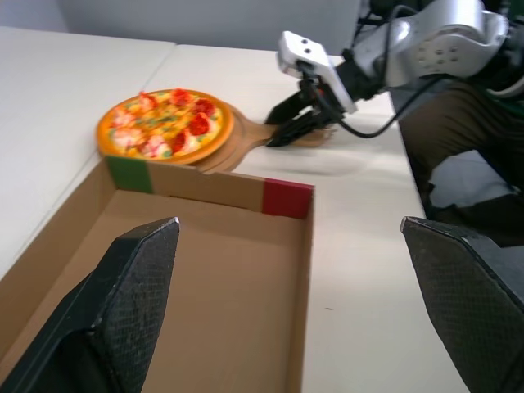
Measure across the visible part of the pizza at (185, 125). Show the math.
Real size ≈ 15.8 cm
Edges: (103, 118), (230, 130)
Size in the image = √((230 − 103)² + (130 − 118)²) = 128 px
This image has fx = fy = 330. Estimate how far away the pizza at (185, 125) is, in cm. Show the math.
Depth = focal length × real size ÷ size in the image = 330 × 15.8 ÷ 128 = 40.7 cm
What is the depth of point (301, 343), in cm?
21.5
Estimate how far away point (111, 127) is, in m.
0.386
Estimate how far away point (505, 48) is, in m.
0.299
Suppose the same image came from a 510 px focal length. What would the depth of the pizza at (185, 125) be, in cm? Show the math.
Depth = focal length × real size ÷ size in the image = 510 × 15.8 ÷ 128 = 63.0 cm
